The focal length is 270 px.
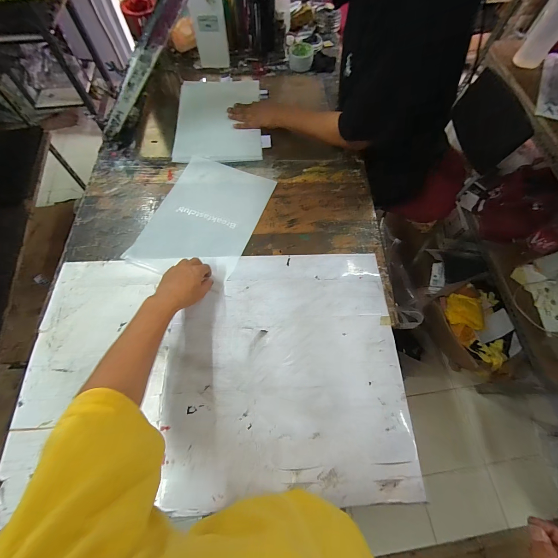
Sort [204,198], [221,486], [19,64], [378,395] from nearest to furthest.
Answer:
[221,486], [378,395], [204,198], [19,64]

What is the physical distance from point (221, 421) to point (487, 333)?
133.2 cm

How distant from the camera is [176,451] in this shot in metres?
0.45

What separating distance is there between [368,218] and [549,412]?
146.0 cm

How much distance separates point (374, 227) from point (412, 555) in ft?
4.15

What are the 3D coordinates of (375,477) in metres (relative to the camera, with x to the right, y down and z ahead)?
(0.160, 0.331, 0.444)

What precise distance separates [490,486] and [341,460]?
113.7 cm

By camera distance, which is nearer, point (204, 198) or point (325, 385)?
point (325, 385)

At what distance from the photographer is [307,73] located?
0.97 m

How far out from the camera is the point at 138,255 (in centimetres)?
61.4

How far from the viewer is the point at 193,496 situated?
423 millimetres

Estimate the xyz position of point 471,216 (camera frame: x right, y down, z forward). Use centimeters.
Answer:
(90.7, -29.4, 125.0)

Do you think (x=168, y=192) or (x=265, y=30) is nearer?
(x=168, y=192)

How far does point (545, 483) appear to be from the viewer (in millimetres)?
1109

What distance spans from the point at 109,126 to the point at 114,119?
2.7 centimetres

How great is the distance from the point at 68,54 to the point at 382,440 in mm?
2738

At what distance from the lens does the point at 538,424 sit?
1287mm

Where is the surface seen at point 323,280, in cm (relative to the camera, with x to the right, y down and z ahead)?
(10.0, 0.4, 59.0)

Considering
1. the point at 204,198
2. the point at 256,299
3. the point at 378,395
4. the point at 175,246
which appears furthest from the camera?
the point at 204,198

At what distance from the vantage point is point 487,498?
1079mm

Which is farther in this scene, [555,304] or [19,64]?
[19,64]

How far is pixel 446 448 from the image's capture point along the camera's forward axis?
1185mm

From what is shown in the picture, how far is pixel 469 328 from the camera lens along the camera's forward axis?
1252mm
